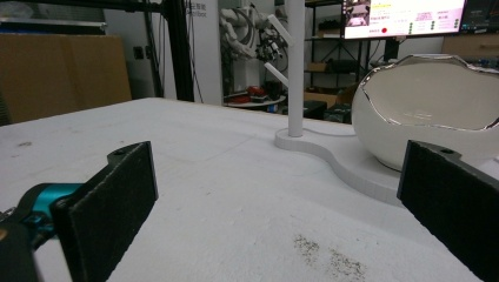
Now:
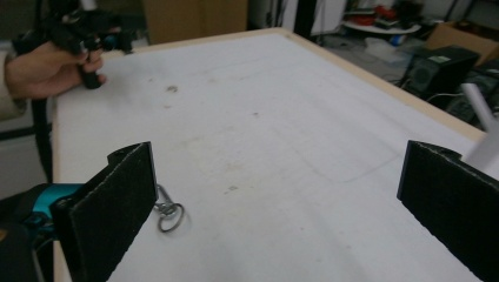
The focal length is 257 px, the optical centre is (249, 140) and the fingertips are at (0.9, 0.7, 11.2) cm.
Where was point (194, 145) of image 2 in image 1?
[46, 172]
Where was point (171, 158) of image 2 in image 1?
[13, 187]
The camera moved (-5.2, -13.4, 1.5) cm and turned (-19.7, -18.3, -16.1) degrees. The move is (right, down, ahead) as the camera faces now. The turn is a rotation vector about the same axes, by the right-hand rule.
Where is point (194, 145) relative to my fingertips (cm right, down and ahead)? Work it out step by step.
Match in image 1: (46, 172)
Lens distortion: small
Corrected for the turn = (46, 172) rotated by (19.7, 18.3, 16.1) degrees = (160, 45)
Shift in y = 45 − 145 = -100 px
Pixels from centre = 45 − 140 = -95 px
Depth = (focal length × move down − pixels from centre × move ahead) / shift = (257 × (-13.4) − (-95) × 1.5) / (-100) = (-3443.8 − (-142.5)) / (-100) = -3301.3 / (-100) = 33.0 cm
Right of the camera = (x − centre x) × depth / focal length = (194 − 249) × 33.0 / 257 = -7.1 cm
Down from the camera = (y − centre y) × depth / focal length = (145 − 140) × 33.0 / 257 = 0.6 cm
Offset = (right, down, depth) − fingertips = (-7.1, 0.6, 33.0) − (0.9, 0.7, 11.2) = (-8.0, -0.1, 21.8) cm
If I closed now, would that point be between the fingertips? no
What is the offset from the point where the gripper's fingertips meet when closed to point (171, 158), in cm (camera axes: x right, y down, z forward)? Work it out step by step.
Match in image 1: (13, 187)
Lens distortion: small
Corrected for the turn = (13, 187) rotated by (19.7, 18.3, 16.1) degrees = (136, 51)
Shift in y = 51 − 158 = -107 px
Pixels from centre = 51 − 140 = -89 px
Depth = (focal length × move down − pixels from centre × move ahead) / shift = (257 × (-13.4) − (-89) × 1.5) / (-107) = (-3443.8 − (-133.5)) / (-107) = -3310.3 / (-107) = 30.9 cm
Right of the camera = (x − centre x) × depth / focal length = (171 − 249) × 30.9 / 257 = -9.4 cm
Down from the camera = (y − centre y) × depth / focal length = (158 − 140) × 30.9 / 257 = 2.2 cm
Offset = (right, down, depth) − fingertips = (-9.4, 2.2, 30.9) − (0.9, 0.7, 11.2) = (-10.3, 1.5, 19.7) cm
If I closed now, would that point be between the fingertips? no
